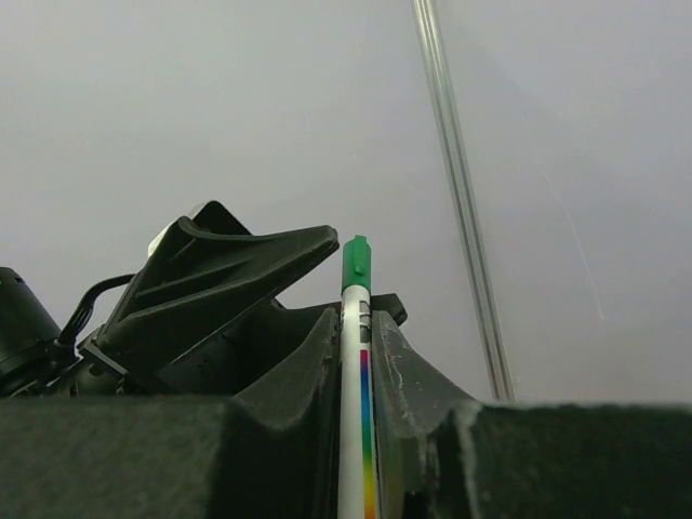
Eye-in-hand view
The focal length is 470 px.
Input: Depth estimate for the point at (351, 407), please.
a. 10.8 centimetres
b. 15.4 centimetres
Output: a.
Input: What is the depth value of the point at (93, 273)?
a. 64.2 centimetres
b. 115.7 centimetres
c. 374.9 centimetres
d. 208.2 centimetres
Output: a.
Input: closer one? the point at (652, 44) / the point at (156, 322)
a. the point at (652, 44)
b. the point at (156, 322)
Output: b.
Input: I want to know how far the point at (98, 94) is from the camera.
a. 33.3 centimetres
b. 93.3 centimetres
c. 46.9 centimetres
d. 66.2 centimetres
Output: d.
